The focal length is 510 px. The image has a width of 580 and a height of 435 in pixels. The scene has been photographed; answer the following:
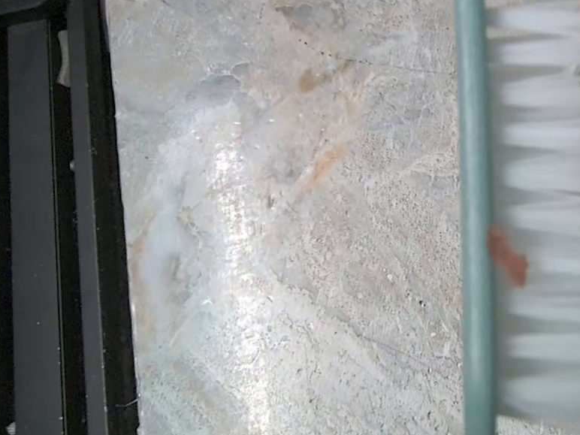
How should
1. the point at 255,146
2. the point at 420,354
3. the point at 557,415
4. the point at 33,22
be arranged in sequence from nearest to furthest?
the point at 557,415 → the point at 420,354 → the point at 255,146 → the point at 33,22

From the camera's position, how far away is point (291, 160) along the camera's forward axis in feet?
0.834

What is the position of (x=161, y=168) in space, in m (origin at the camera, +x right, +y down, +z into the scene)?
(-0.056, -0.023, 0.274)

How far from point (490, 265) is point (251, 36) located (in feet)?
0.702

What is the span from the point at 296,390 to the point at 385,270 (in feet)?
0.210

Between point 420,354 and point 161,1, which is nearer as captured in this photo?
point 420,354

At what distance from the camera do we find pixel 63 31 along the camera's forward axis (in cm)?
30.3

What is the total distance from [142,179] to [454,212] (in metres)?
0.149

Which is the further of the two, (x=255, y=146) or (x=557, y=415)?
(x=255, y=146)

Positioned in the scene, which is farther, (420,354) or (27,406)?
(27,406)

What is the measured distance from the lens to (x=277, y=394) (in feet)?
0.820

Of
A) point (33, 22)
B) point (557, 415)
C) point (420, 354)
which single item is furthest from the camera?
point (33, 22)

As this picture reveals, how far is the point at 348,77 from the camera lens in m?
0.247

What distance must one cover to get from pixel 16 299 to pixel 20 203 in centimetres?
4.2

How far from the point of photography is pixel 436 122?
9.16 inches

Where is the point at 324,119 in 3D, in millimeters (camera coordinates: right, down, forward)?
(17, -44, 250)

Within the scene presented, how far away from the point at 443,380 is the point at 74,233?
0.185 meters

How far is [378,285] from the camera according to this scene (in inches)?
9.34

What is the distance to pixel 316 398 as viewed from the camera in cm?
24.4

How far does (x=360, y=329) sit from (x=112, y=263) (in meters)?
0.122

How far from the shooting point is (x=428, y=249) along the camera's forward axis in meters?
0.231

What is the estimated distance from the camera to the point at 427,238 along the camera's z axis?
0.758 ft

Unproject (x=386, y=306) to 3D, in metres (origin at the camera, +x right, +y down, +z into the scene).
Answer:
(0.045, 0.038, 0.236)
